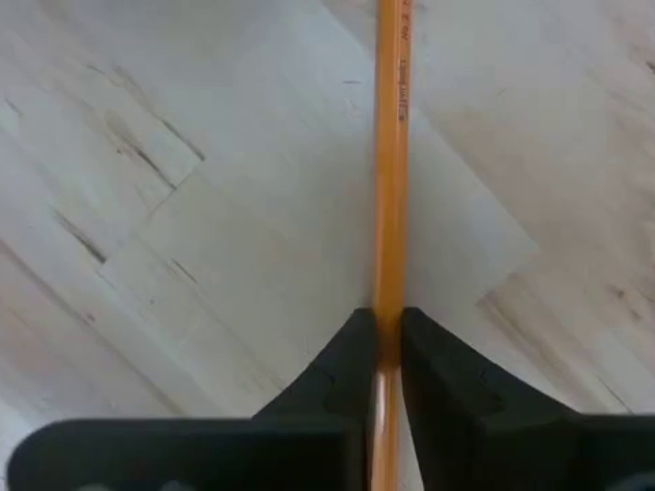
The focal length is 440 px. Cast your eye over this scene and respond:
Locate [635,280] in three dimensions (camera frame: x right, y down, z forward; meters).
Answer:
(0.068, 0.008, 0.094)

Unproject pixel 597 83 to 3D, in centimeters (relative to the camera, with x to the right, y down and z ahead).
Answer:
(5.5, -3.3, 8.8)

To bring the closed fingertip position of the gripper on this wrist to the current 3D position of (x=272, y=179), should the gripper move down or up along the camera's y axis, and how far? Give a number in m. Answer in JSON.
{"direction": "up", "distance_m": 0.033}

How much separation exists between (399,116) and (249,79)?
3.2cm

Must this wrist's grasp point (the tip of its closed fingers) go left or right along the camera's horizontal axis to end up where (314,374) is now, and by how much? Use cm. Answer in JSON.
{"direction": "left", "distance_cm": 1.7}

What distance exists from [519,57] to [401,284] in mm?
53

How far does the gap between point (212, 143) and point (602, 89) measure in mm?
82

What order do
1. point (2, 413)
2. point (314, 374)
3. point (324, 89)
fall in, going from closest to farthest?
point (314, 374), point (324, 89), point (2, 413)

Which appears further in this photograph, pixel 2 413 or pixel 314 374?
pixel 2 413

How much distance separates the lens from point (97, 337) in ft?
0.350

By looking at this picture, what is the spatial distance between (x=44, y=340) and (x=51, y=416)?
0.79 inches

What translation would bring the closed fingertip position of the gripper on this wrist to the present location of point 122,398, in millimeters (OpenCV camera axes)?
(-65, 18, 1)

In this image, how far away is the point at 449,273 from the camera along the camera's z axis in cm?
9.7

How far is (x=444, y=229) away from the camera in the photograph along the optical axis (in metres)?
0.095

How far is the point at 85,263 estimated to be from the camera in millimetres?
103

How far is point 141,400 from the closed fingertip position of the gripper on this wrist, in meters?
0.063

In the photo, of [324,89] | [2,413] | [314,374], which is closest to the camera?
[314,374]

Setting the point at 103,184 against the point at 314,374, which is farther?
the point at 103,184

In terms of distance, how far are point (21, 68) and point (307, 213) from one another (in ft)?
0.223

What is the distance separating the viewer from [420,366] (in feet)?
0.270

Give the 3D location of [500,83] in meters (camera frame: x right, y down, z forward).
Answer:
(0.035, -0.033, 0.089)

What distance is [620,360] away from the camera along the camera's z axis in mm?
98

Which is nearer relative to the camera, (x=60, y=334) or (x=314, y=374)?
(x=314, y=374)

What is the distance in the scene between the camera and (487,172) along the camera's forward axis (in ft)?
0.304

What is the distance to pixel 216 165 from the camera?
0.318 ft

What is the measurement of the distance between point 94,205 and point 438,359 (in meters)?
0.080

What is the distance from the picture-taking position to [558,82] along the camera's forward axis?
8.8cm
